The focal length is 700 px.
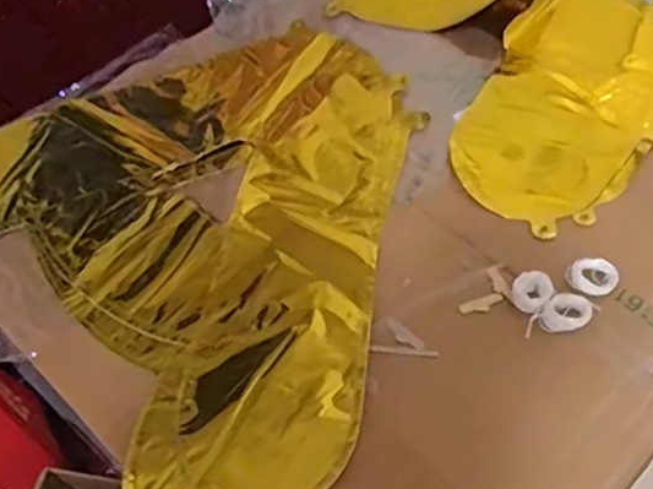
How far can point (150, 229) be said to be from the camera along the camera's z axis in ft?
1.587

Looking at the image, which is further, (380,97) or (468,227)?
(380,97)

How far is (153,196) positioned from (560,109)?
0.304 meters

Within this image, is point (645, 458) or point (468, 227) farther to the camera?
point (468, 227)

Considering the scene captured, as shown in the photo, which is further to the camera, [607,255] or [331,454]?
[607,255]

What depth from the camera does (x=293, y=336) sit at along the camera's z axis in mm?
424

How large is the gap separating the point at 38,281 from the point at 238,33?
27.0 cm

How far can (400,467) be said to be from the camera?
37.7 cm

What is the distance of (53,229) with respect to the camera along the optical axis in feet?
1.609

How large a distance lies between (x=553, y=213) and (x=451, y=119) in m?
0.107

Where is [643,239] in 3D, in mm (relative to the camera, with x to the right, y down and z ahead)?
(209, -3, 460)

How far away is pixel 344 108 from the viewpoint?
0.537m

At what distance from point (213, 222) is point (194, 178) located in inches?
1.91

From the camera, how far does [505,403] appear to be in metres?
0.399

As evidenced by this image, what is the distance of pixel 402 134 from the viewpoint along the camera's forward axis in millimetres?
521

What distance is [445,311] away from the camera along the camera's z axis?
0.430m

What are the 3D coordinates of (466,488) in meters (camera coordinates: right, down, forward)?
(0.076, 0.132, 0.371)

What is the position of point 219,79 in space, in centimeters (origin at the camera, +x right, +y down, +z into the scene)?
(-8.6, -13.3, 57.7)

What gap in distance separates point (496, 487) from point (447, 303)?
0.114 m

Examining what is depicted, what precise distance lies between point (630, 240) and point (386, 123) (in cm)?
19.1

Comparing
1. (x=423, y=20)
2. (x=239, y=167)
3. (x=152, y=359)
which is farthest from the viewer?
(x=423, y=20)

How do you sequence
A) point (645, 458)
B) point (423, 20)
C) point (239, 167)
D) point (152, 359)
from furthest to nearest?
point (423, 20) → point (239, 167) → point (152, 359) → point (645, 458)

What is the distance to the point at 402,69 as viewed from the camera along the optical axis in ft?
1.839
